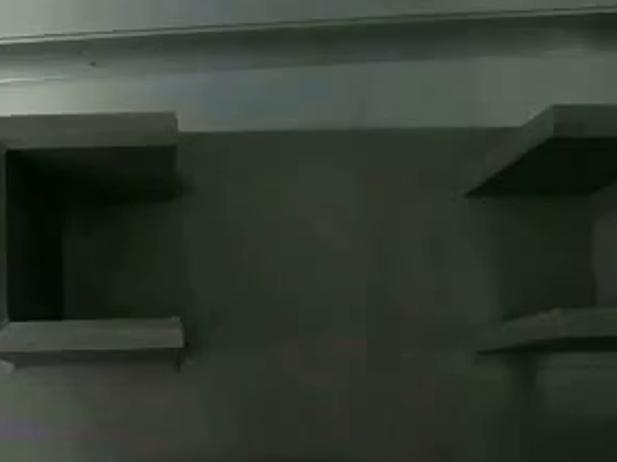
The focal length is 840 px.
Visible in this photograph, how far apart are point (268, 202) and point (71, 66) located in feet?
0.172

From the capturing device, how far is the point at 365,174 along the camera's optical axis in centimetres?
18.1

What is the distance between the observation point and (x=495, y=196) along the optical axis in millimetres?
185

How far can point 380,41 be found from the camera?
0.642ft

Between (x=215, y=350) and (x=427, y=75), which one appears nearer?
(x=215, y=350)

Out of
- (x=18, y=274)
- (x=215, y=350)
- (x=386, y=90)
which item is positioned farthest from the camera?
(x=386, y=90)

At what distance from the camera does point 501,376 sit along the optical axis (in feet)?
0.585

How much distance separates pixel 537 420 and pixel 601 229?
0.134ft

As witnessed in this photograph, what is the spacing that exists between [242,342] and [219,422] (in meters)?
0.017

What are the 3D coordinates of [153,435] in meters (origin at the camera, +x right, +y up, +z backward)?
(-0.031, -0.041, -0.163)

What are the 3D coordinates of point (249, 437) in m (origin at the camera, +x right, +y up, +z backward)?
(-0.012, -0.042, -0.166)

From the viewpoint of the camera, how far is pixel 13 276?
133 millimetres

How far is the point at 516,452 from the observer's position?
0.578 feet

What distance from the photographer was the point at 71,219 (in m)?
0.169

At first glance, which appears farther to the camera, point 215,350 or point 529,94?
point 529,94

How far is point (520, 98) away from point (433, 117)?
0.064ft

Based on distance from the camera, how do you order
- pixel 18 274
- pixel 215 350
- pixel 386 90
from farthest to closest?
pixel 386 90 > pixel 215 350 > pixel 18 274

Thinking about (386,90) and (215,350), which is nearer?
(215,350)

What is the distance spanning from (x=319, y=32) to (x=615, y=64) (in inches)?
2.56

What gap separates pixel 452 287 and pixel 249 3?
0.246 feet

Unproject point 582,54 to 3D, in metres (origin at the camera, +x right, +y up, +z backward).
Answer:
(0.058, 0.037, -0.201)

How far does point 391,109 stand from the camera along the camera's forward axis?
19.1 centimetres

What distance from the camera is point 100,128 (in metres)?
0.136
